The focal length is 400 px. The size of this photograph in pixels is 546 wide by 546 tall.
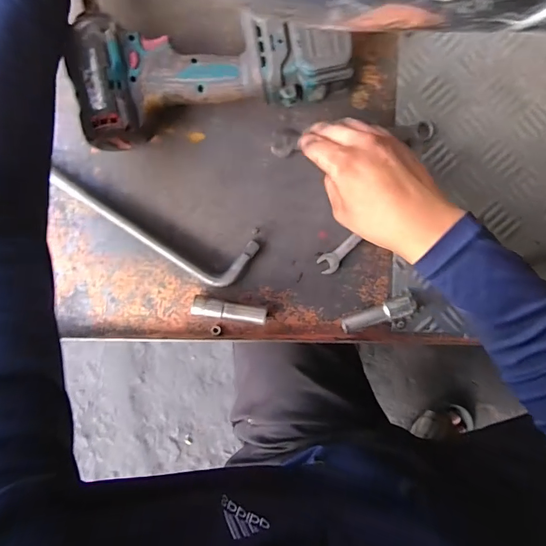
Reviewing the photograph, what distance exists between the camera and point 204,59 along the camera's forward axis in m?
0.368

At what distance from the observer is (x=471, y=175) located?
1.320 feet

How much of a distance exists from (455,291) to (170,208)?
0.288m

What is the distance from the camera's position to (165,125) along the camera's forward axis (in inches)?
16.48

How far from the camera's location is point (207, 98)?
375 millimetres

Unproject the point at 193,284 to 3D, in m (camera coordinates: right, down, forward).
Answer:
(-0.084, 0.012, 0.426)

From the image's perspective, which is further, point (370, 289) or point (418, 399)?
point (418, 399)

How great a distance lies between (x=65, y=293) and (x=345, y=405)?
0.368 meters

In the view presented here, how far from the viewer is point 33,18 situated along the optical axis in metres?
0.312

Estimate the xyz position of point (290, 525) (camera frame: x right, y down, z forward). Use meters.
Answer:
(0.014, 0.202, 0.320)

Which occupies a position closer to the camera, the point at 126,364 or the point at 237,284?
the point at 237,284

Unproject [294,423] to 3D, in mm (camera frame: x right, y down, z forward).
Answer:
(29, 200, 533)

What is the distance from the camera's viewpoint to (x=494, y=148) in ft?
1.315

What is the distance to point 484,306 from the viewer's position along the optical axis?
0.290 m

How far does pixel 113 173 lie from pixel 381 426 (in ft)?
1.623

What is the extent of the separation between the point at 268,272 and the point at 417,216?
0.173 meters

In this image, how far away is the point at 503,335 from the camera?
294 millimetres

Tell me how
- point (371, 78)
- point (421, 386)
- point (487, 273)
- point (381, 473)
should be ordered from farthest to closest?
point (421, 386), point (381, 473), point (371, 78), point (487, 273)

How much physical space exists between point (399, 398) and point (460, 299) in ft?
1.990

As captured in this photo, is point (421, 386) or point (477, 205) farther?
point (421, 386)

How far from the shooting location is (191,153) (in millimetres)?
423

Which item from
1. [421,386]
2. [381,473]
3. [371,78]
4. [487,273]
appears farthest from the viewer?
[421,386]

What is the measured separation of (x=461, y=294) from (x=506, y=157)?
19.0 cm
